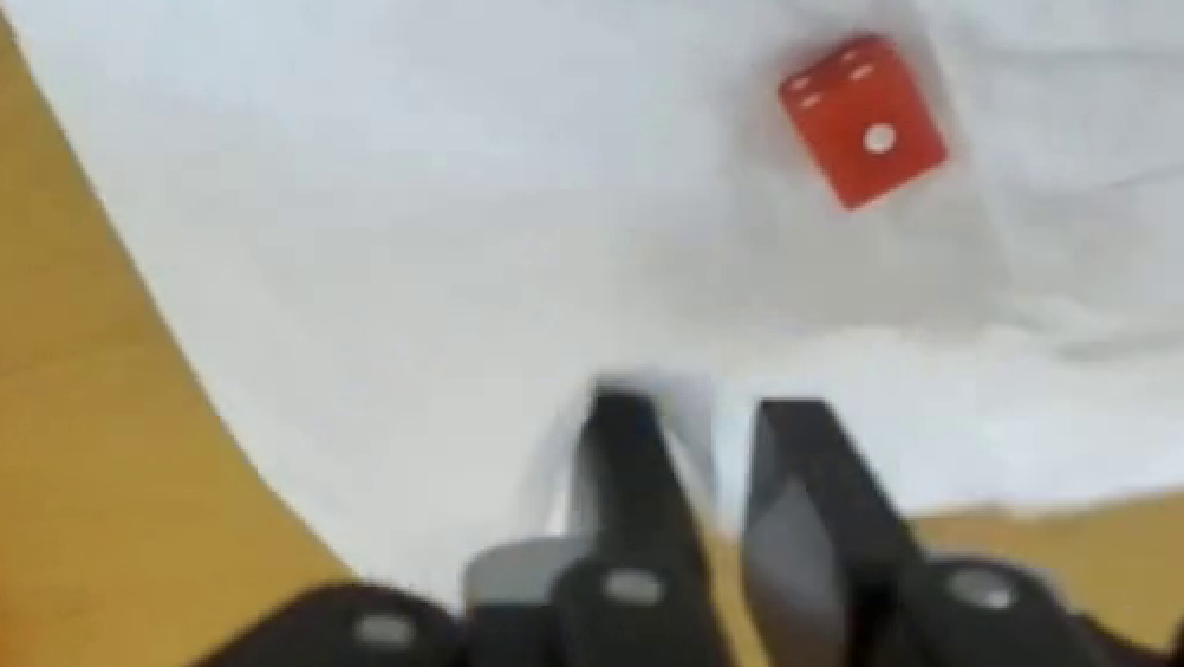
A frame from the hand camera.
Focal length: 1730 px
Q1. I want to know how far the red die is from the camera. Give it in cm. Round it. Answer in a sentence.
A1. The distance from the camera to the red die comes out to 22 centimeters.

